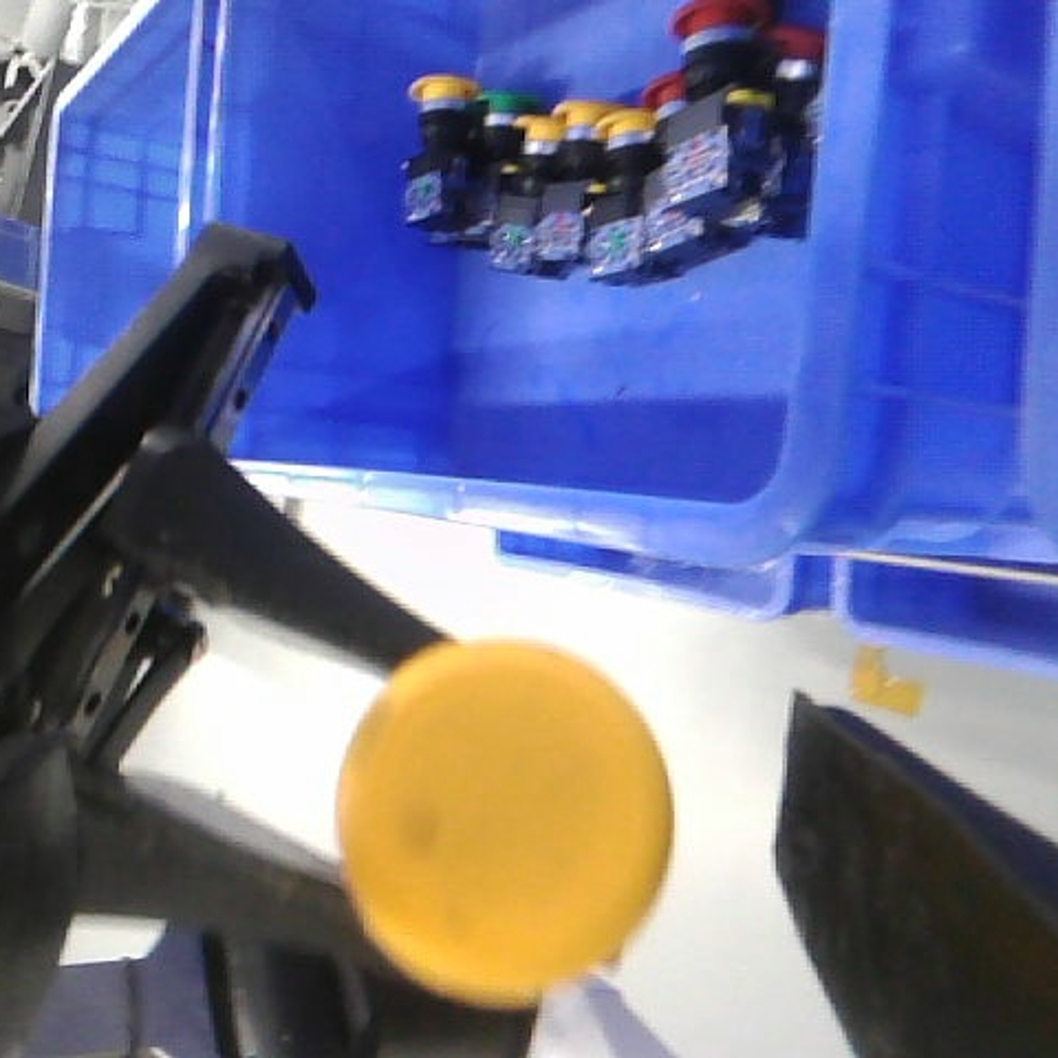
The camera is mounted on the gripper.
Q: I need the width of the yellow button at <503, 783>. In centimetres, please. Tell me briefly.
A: About 3.4 cm across.
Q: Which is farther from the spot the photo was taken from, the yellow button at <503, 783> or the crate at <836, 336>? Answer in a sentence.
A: It would be the crate.
